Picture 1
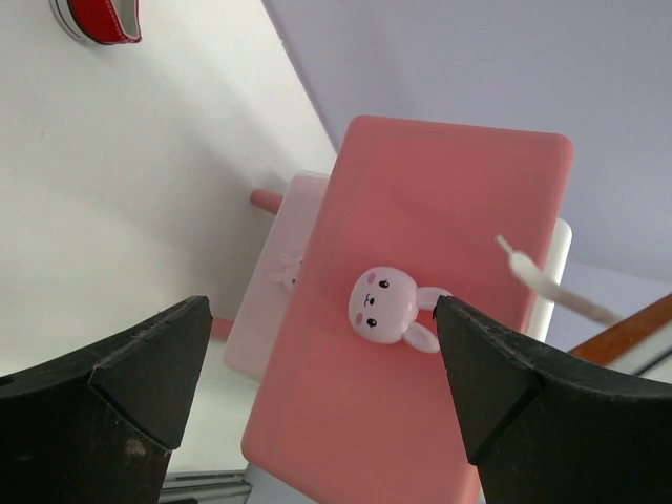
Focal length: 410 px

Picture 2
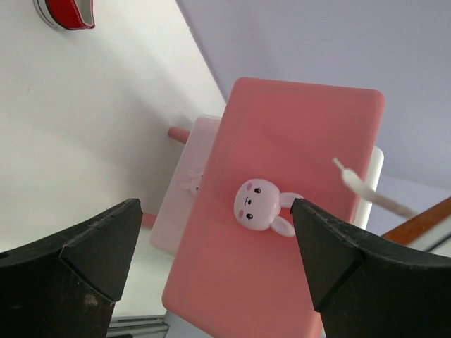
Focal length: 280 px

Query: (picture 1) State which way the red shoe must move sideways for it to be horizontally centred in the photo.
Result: right
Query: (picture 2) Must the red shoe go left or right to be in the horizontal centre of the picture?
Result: right
